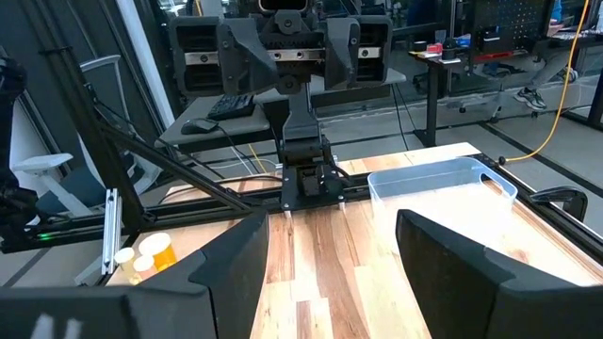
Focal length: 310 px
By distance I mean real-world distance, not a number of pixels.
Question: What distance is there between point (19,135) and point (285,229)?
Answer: 100.1 inches

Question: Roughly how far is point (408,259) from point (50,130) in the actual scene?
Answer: 119.4 inches

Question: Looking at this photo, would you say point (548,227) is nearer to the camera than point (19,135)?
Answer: yep

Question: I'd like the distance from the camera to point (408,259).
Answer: 3.7 inches

